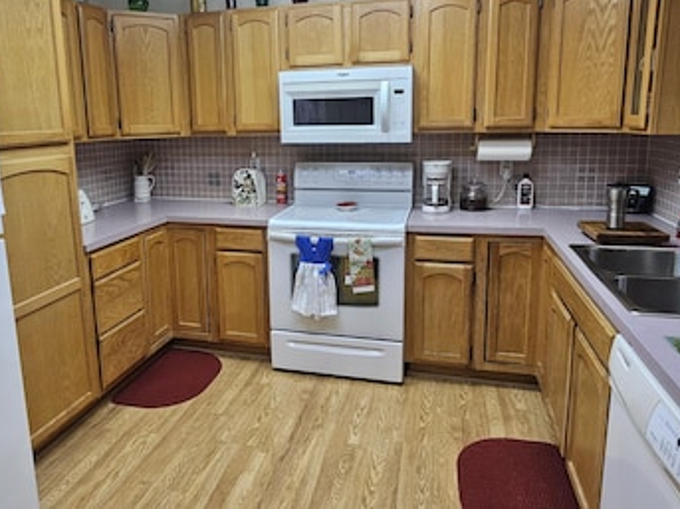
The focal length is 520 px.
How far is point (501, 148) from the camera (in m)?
2.766
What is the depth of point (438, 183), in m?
2.924
